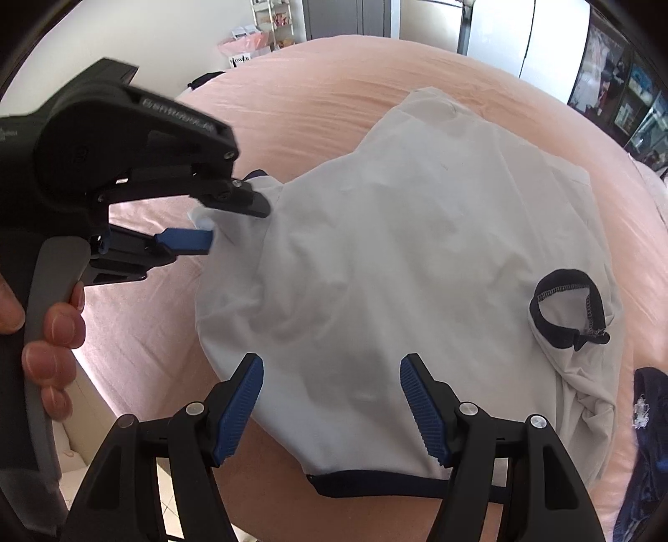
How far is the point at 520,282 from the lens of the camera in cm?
16.3

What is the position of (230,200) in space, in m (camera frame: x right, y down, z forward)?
(-0.063, -0.052, 0.138)

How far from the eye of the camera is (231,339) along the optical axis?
15.6 cm

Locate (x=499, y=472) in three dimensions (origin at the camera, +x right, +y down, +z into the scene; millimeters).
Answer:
(107, 122, 105)

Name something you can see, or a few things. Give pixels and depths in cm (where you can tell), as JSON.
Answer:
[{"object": "dark navy garment", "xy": [642, 437]}, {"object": "white shirt", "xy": [417, 270], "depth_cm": 17.3}, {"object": "navy collar ring", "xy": [568, 308]}]

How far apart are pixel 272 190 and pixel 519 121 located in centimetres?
48.6

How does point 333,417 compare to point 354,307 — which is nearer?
point 333,417

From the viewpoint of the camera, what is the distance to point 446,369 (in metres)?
0.14

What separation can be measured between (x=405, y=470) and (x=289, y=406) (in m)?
0.08

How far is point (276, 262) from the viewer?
6.79 inches

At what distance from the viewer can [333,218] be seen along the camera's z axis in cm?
18.7

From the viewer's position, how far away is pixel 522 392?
0.13 metres

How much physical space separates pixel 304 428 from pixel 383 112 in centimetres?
37.1

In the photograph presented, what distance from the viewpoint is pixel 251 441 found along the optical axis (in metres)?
0.14

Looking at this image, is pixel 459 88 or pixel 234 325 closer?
pixel 234 325

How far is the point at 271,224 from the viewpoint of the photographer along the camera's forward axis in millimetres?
185

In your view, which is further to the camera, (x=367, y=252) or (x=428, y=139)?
(x=428, y=139)

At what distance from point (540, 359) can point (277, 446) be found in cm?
19.3
